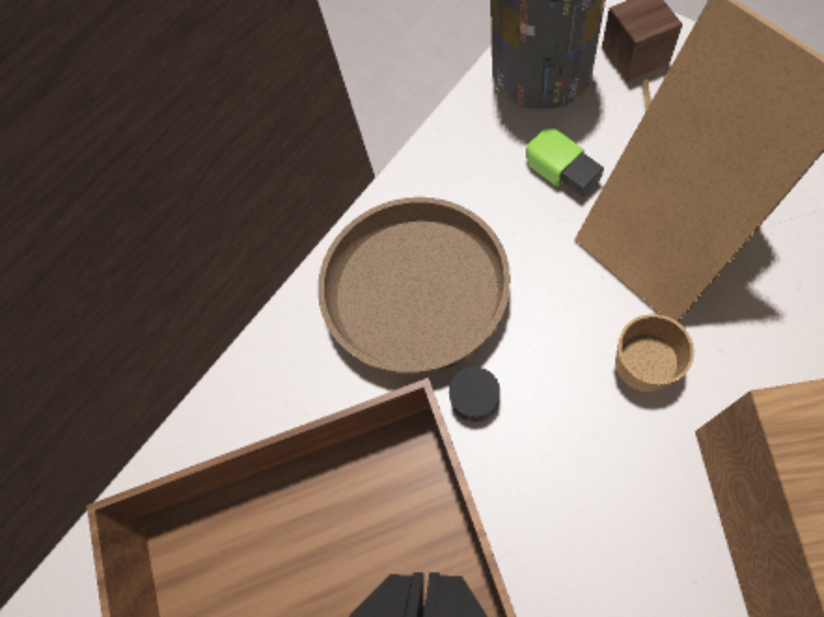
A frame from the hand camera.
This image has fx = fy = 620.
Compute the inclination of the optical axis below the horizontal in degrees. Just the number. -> 65
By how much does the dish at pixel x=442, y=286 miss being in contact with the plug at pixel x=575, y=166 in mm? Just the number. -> 55
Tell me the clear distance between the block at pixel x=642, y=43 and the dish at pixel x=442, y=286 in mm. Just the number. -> 147
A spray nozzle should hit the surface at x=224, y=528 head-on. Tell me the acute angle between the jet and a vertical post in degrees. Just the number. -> 0
